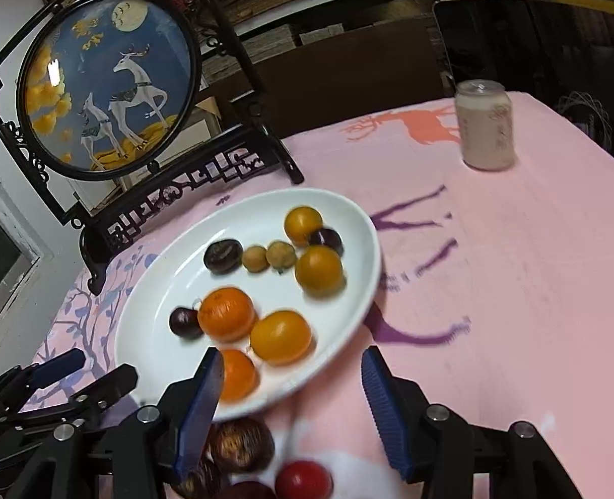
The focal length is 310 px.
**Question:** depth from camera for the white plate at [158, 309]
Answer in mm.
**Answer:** 298 mm

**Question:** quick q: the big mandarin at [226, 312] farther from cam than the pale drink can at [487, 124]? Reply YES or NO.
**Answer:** NO

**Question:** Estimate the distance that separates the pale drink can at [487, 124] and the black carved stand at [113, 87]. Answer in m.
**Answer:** 0.478 m

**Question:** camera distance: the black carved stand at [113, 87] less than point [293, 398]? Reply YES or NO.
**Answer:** NO

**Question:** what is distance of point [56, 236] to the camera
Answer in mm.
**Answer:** 1033 mm

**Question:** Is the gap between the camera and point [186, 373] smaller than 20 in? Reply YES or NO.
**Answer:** YES

